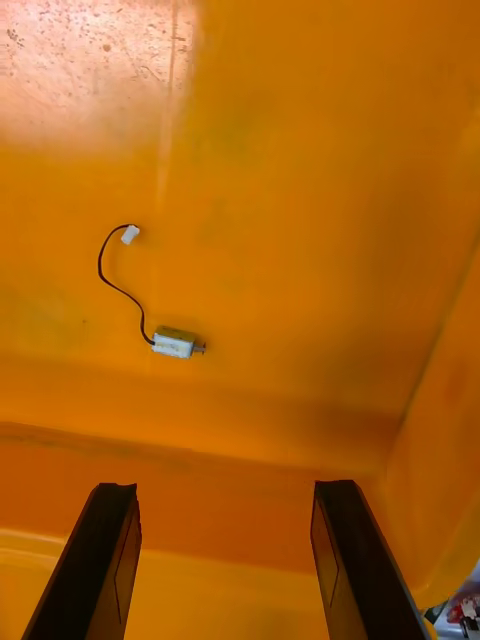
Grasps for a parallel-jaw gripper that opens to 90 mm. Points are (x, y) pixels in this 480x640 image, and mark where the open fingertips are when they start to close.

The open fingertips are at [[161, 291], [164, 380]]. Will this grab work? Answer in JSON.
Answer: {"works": true}

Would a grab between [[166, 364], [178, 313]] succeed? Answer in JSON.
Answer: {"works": true}

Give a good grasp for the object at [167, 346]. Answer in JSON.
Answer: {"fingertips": [[169, 366], [181, 313]]}

